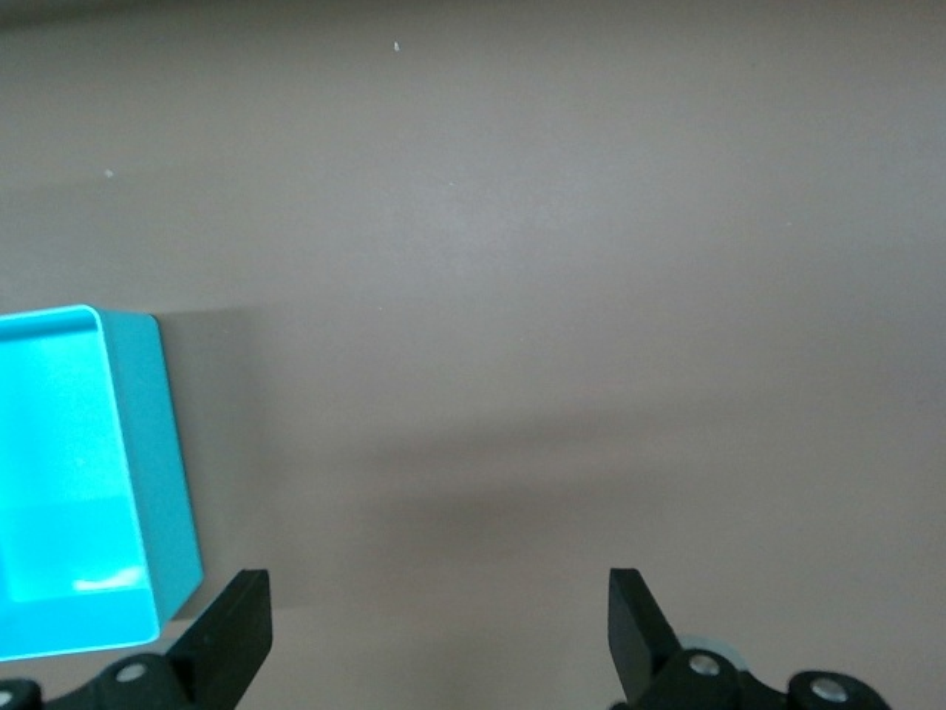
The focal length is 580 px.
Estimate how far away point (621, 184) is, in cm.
57.6
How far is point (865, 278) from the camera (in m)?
0.58
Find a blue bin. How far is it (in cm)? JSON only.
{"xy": [99, 558], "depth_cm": 63.3}
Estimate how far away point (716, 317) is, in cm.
58.7
